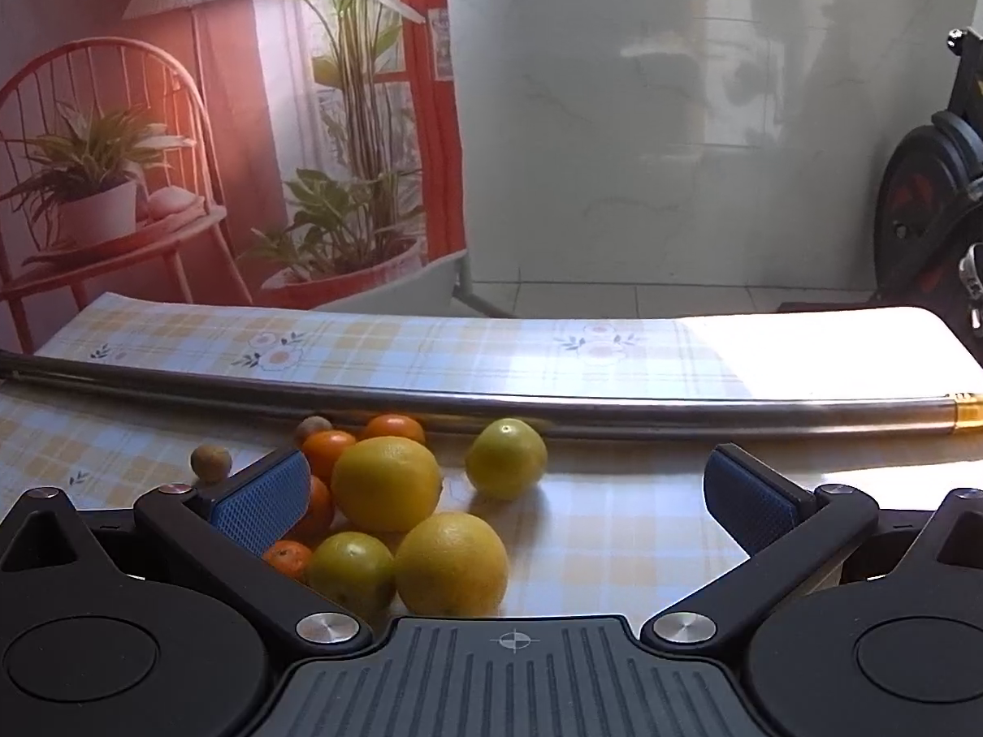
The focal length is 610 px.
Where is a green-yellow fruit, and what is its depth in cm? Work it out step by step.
Position in the image: (505, 460)
Edge pixels: (477, 489), (535, 431)
Span in the image = sqrt((535 - 477)^2 + (489 - 431)^2) = 82 px
Physical span ≈ 4.7 cm
Depth = focal length * physical span / span in the image = 610 * 4.7 / 82 = 35.0 cm
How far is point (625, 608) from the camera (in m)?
0.275
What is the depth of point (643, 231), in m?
1.475
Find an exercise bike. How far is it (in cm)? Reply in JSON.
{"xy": [962, 222], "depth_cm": 85.2}
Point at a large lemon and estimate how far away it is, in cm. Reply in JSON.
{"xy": [383, 479], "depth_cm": 30.8}
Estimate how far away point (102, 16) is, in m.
0.696
